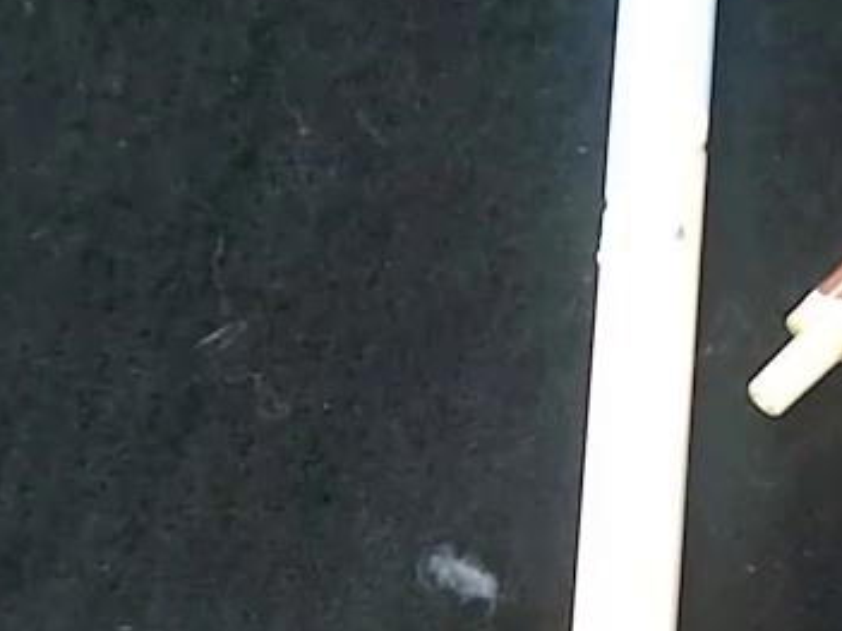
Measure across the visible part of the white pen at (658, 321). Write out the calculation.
True size ~ 1.2 cm
Edges: (596, 317), (694, 324)
Size in pixels = sqrt((694 - 596)**2 + (324 - 317)**2) = 98 px
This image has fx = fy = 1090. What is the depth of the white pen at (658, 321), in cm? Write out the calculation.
Depth = focal length * true size / size in pixels = 1090 * 1.2 / 98 = 13.3 cm
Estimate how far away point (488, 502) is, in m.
0.13
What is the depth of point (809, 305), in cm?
13.2
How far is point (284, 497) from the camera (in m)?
0.13
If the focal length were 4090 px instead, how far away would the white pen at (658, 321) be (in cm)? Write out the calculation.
Depth = focal length * true size / size in pixels = 4090 * 1.2 / 98 = 50.1 cm
